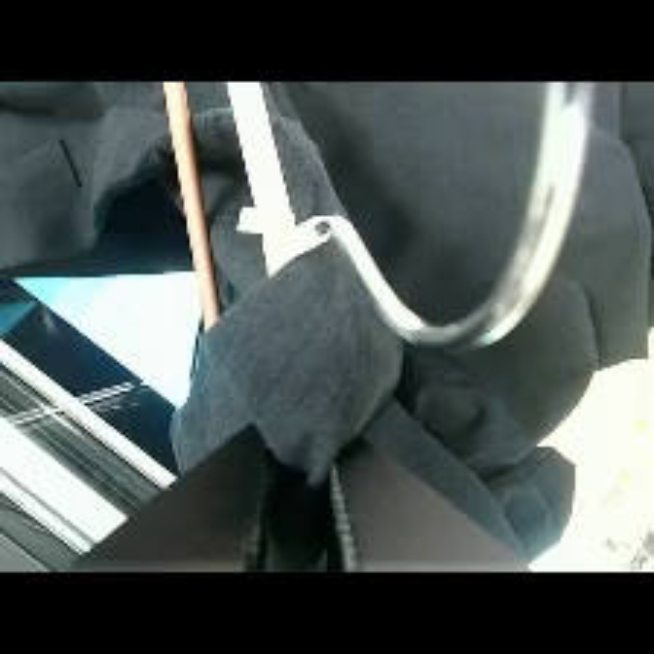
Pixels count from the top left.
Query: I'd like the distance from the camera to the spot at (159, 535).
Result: Approx. 10.6 cm
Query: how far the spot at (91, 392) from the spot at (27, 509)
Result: Approx. 9.3 cm
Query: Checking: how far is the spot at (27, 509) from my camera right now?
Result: Approx. 46.8 cm
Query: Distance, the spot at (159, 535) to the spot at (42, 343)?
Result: Approx. 39.1 cm
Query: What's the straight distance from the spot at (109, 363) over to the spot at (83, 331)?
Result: Approx. 2.9 cm
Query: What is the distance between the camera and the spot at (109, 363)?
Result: Approx. 46.3 cm
